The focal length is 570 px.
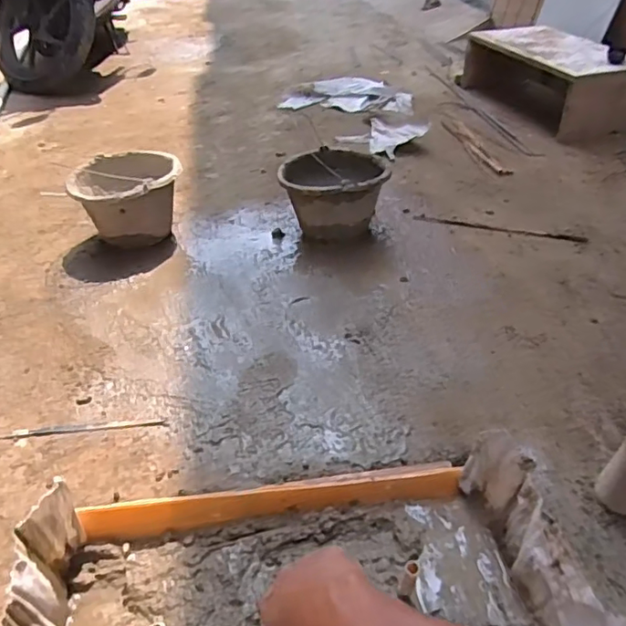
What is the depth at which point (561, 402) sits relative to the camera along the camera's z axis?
912 millimetres

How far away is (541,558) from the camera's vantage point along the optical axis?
2.078 feet

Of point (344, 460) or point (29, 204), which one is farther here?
point (29, 204)

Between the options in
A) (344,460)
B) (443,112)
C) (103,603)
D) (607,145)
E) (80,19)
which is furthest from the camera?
(80,19)

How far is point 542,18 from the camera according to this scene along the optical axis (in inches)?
97.46

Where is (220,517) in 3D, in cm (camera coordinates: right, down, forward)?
(-12.7, 28.1, 78.2)

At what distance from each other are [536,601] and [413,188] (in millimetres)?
1114

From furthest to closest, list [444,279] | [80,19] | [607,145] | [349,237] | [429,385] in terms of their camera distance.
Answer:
[80,19], [607,145], [349,237], [444,279], [429,385]

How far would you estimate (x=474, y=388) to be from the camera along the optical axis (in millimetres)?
949

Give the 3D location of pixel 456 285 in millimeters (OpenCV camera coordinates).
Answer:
(294, -57, 1167)

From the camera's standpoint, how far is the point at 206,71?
2522 mm

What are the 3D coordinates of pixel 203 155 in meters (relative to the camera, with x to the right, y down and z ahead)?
(-0.333, -0.480, 1.739)

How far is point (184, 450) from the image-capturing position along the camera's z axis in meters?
0.848

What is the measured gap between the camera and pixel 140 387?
95.4 cm

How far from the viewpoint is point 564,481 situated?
79.4 centimetres

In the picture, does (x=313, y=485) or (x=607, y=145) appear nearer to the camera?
(x=313, y=485)

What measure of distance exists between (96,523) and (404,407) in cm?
47.5

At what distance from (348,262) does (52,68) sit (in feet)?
5.927

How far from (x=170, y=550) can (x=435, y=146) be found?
1.398 m

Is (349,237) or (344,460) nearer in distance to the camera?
(344,460)

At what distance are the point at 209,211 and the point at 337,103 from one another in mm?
866

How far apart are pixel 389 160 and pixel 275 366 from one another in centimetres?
93.3

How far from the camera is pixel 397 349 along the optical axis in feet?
3.343
